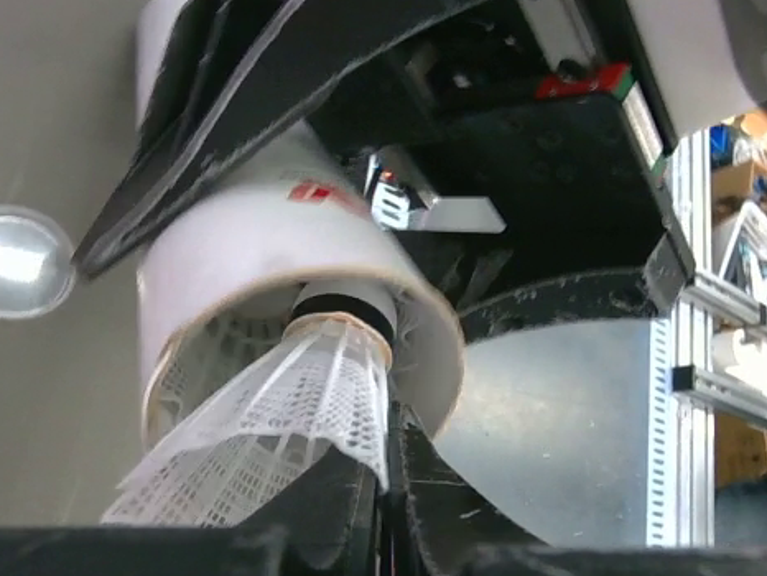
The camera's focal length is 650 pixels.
1. Measure the sideways offset of the shuttlecock located at [311, 395] from the jaws.
Left by 1.3 cm.
